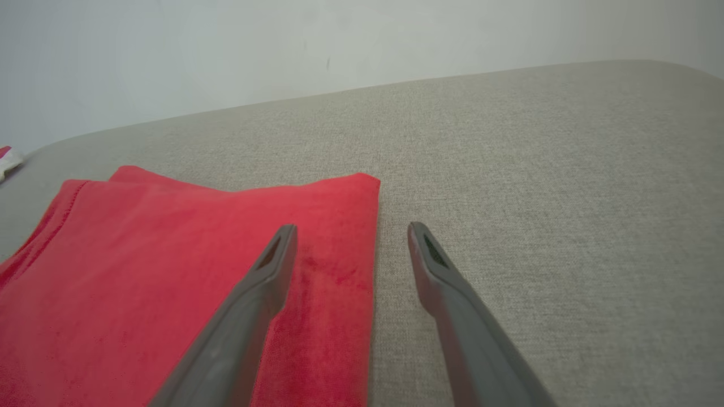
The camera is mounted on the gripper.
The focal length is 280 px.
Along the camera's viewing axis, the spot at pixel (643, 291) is 11.9 cm out.
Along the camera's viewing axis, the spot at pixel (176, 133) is 32.4 cm out.
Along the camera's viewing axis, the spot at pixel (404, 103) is 28.4 cm out.
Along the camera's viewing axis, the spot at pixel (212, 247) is 13.5 cm out.
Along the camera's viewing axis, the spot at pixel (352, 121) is 26.7 cm out.
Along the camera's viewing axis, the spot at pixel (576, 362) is 10.7 cm out.
